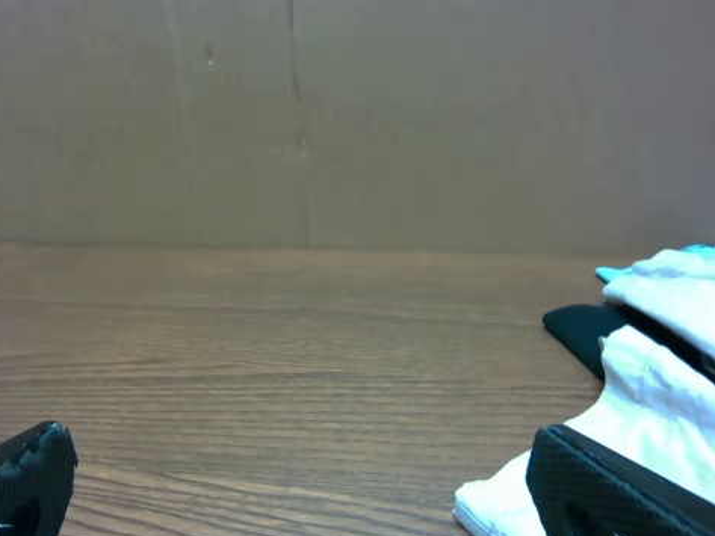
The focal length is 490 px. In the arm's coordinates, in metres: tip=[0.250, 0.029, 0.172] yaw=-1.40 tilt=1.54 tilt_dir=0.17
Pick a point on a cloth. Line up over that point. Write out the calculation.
Cloth: at (662, 417)
Going straight down, the gripper lands: below the picture
Error right in the picture ≈ 0.218 m
Error up in the picture ≈ 0.163 m
Picture right, in the arm's axes = (cos(yaw), sin(yaw)) = (cos(-1.40), sin(-1.40)) = (0.170, -0.985)
Picture up, in the arm's axes = (-sin(yaw), cos(yaw)) = (0.985, 0.170)
Move = error right * picture right + error up * picture up = 0.218 * (0.170, -0.985) + 0.163 * (0.985, 0.170) = (0.198, -0.187) m
New position = tip + move = (0.250, 0.029) + (0.198, -0.187) = (0.448, -0.158) m
Distance to move = sqrt(0.198^2 + (-0.187)^2) = 0.272 m
Lined up already (within 0.02 m)? 0.272 >= 0.02, so no
